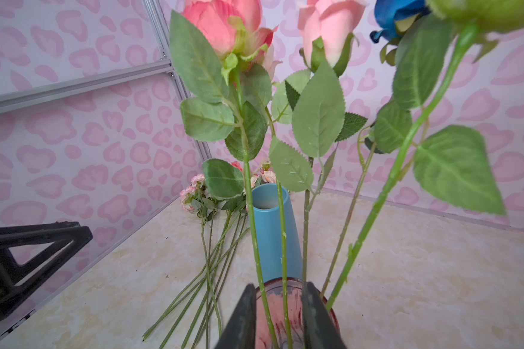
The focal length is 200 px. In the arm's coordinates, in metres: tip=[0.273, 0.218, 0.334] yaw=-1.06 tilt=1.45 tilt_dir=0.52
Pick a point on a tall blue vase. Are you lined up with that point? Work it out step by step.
Tall blue vase: pixel (264, 193)
Going straight down, the gripper lands: below the picture
Gap right in the picture ≈ -0.037 m
Gap up in the picture ≈ 0.239 m
Picture right, in the arm's axes = (cos(yaw), sin(yaw)) = (cos(-1.06), sin(-1.06)) = (0.489, -0.872)
Picture up, in the arm's axes = (-sin(yaw), cos(yaw)) = (0.872, 0.489)
Move = gap right · picture right + gap up · picture up = -0.037 · (0.489, -0.872) + 0.239 · (0.872, 0.489) = (0.190, 0.149) m
New position = tip + move = (0.273, 0.218) + (0.190, 0.149) = (0.463, 0.367) m
Length of the move = √(0.190² + 0.149²) = 0.241 m
Lined up (within 0.02 m)? 0.241 ≥ 0.02, so no
